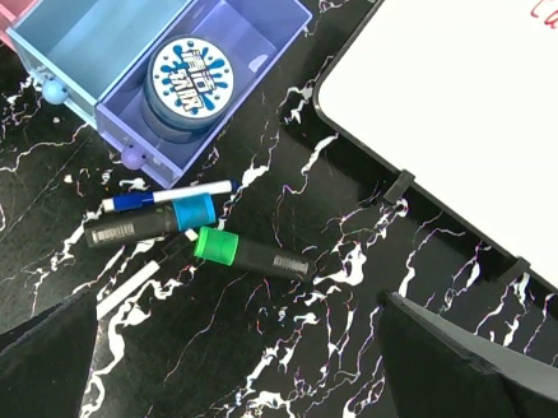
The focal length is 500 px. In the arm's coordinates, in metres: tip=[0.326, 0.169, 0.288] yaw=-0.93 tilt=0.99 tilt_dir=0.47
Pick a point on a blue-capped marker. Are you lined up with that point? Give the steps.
Blue-capped marker: pixel (193, 212)
Where the gripper would land, going straight down: (159, 296)
Offset right in the image ≈ 0.026 m
Offset up in the image ≈ 0.068 m
Image right, in the arm's axes = (cos(yaw), sin(yaw)) = (cos(-0.93), sin(-0.93)) = (0.598, -0.802)
Image up, in the arm's axes = (-sin(yaw), cos(yaw)) = (0.802, 0.598)
Move = offset right × image right + offset up × image up = 0.026 × (0.598, -0.802) + 0.068 × (0.802, 0.598) = (0.070, 0.020) m
Target = tip + move = (0.326, 0.169) + (0.070, 0.020) = (0.396, 0.189) m
Distance to move = √(0.070² + 0.020²) = 0.073 m
Lined up (within 0.02 m)? 0.073 ≥ 0.02, so no
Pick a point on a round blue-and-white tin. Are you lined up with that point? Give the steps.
Round blue-and-white tin: pixel (190, 74)
Where the gripper would land, going straight down: (159, 296)
Offset right in the image ≈ 0.014 m
Offset up in the image ≈ 0.158 m
Image right, in the arm's axes = (cos(yaw), sin(yaw)) = (cos(-0.93), sin(-0.93)) = (0.598, -0.802)
Image up, in the arm's axes = (-sin(yaw), cos(yaw)) = (0.802, 0.598)
Move = offset right × image right + offset up × image up = 0.014 × (0.598, -0.802) + 0.158 × (0.802, 0.598) = (0.135, 0.083) m
Target = tip + move = (0.326, 0.169) + (0.135, 0.083) = (0.461, 0.252) m
Distance to move = √(0.135² + 0.083²) = 0.158 m
Lined up (within 0.02 m)? 0.158 ≥ 0.02, so no
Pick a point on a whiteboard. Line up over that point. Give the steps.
Whiteboard: pixel (487, 80)
Where the gripper would land, going straight down: (159, 296)
Offset right in the image ≈ 0.253 m
Offset up in the image ≈ 0.169 m
Image right, in the arm's axes = (cos(yaw), sin(yaw)) = (cos(-0.93), sin(-0.93)) = (0.598, -0.802)
Image up, in the arm's axes = (-sin(yaw), cos(yaw)) = (0.802, 0.598)
Move = offset right × image right + offset up × image up = 0.253 × (0.598, -0.802) + 0.169 × (0.802, 0.598) = (0.287, -0.102) m
Target = tip + move = (0.326, 0.169) + (0.287, -0.102) = (0.613, 0.067) m
Distance to move = √(0.287² + (-0.102)²) = 0.305 m
Lined up before the move (within 0.02 m)? 0.305 ≥ 0.02, so no
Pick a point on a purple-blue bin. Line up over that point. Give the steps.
Purple-blue bin: pixel (243, 12)
Where the gripper would land, going straight down: (159, 296)
Offset right in the image ≈ 0.069 m
Offset up in the image ≈ 0.244 m
Image right, in the arm's axes = (cos(yaw), sin(yaw)) = (cos(-0.93), sin(-0.93)) = (0.598, -0.802)
Image up, in the arm's axes = (-sin(yaw), cos(yaw)) = (0.802, 0.598)
Move = offset right × image right + offset up × image up = 0.069 × (0.598, -0.802) + 0.244 × (0.802, 0.598) = (0.237, 0.091) m
Target = tip + move = (0.326, 0.169) + (0.237, 0.091) = (0.563, 0.260) m
Distance to move = √(0.237² + 0.091²) = 0.254 m
Lined up before the move (within 0.02 m)? 0.254 ≥ 0.02, so no
